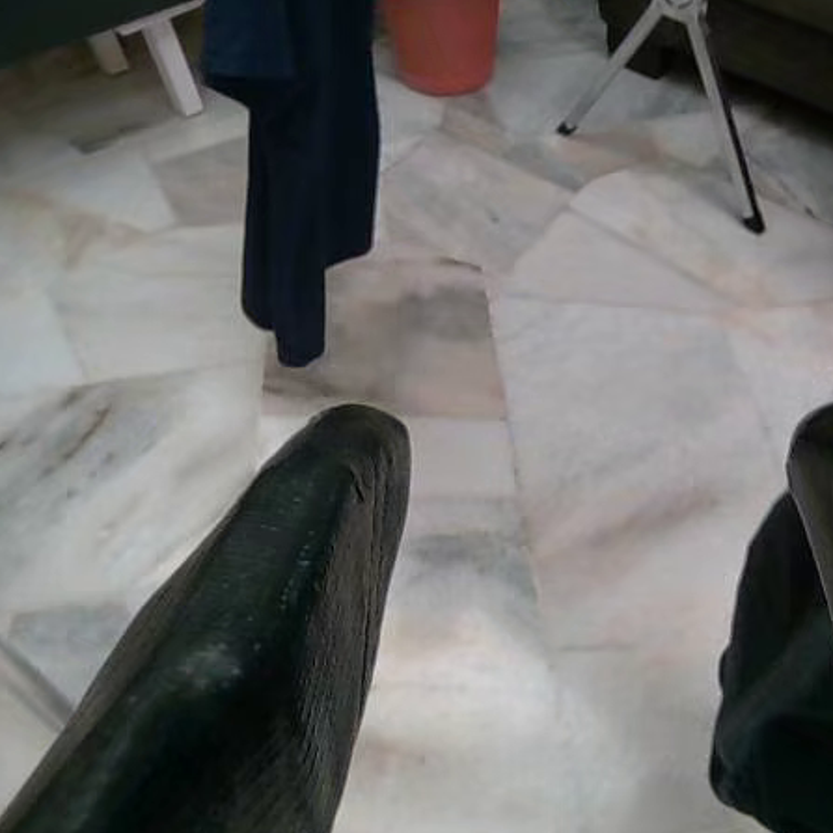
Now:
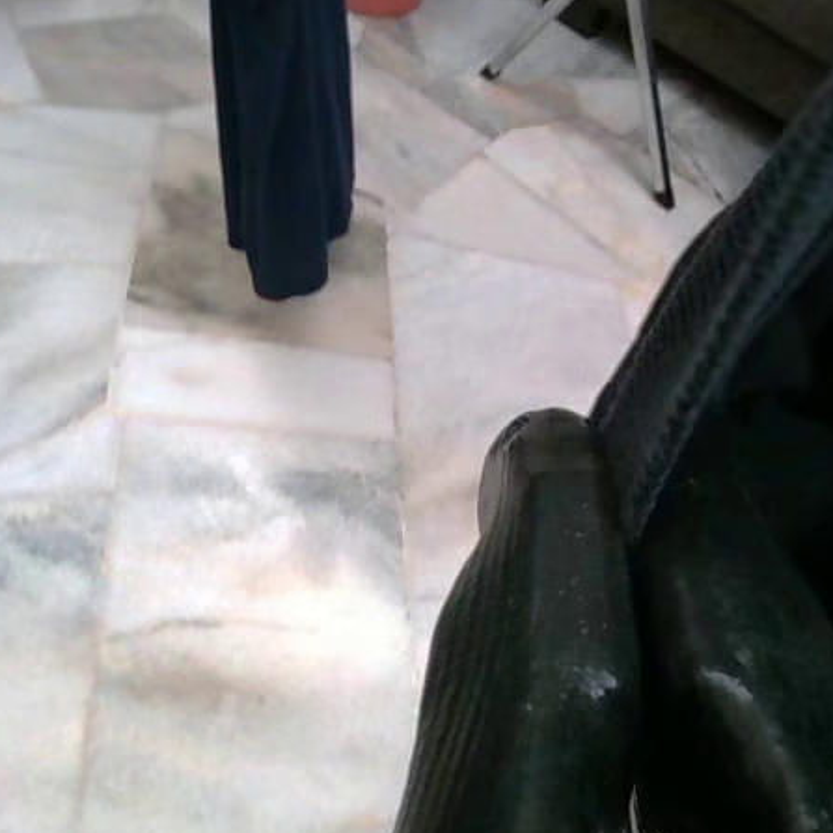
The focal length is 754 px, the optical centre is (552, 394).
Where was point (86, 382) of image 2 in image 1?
[236, 473]
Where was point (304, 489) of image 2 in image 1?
[439, 552]
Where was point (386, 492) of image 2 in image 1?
[516, 548]
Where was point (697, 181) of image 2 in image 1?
[785, 201]
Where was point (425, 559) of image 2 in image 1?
[561, 611]
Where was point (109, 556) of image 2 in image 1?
hidden
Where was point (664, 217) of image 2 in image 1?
[756, 241]
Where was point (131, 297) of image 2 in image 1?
[266, 389]
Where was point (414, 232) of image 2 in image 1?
[512, 292]
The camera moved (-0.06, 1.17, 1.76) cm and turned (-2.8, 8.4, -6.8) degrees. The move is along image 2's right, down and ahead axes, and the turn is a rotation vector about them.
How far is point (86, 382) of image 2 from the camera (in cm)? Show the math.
Same point in image 1: (236, 473)
Lens distortion: small
With the camera's turn undone = (236, 473) rotated by (2.8, -8.4, 6.8) degrees = (92, 393)
Shift in y = 393 − 382 = 11 px
Pixels from centre = 393 − 394 = -1 px
Depth = (focal length × move down − pixels from centre × move ahead) ÷ shift = (754 × 1.17 − (-1) × 1.76) ÷ 11 = (882.18 − (-1.76)) ÷ 11 = 883.94 ÷ 11 = 80.4 cm
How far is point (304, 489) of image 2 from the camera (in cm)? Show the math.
Same point in image 1: (439, 552)
Lens distortion: small
With the camera's turn undone = (439, 552) rotated by (2.8, -8.4, 6.8) degrees = (308, 497)
Shift in y = 497 − 489 = 8 px, too small to triangulate
Depth by eye ≈ 79.3 cm
